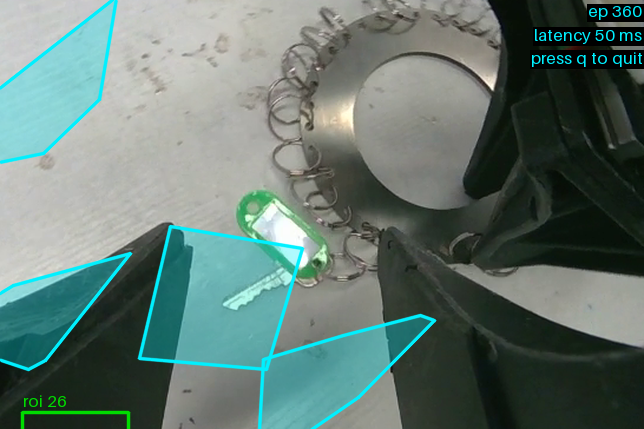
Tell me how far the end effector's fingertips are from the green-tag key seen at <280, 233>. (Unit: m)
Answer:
0.088
